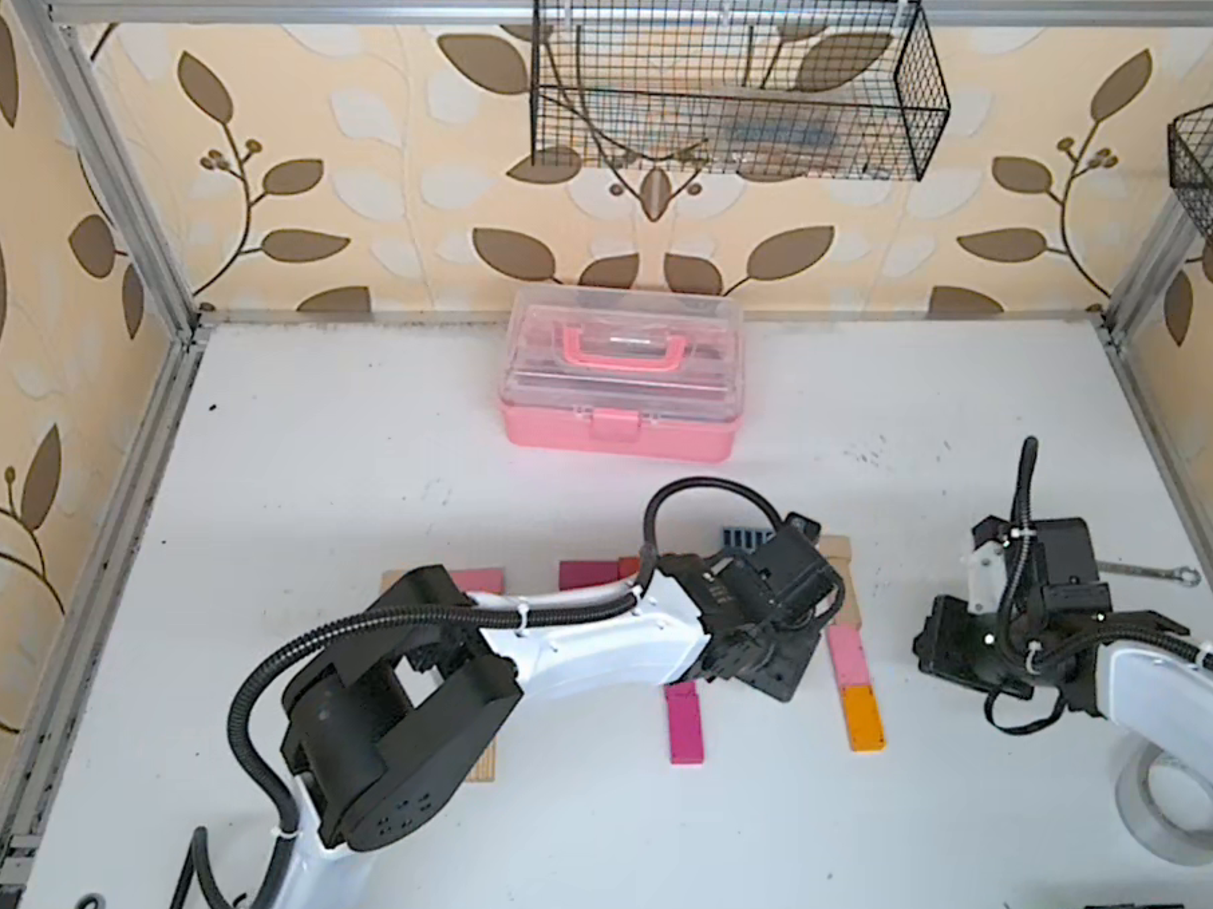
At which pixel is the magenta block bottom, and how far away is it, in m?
(687, 736), 0.883 m
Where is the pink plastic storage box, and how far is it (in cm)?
(627, 374), 101.4 cm
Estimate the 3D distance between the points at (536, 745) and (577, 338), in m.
0.414
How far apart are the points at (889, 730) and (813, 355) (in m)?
0.472
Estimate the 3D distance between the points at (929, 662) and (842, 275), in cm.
55.3
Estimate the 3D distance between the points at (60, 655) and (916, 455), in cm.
92.7
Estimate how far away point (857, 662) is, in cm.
94.2
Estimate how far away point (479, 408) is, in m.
1.078
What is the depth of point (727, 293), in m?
1.242
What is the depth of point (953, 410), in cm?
114.8
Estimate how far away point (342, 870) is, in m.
0.568
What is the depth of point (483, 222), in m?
1.165
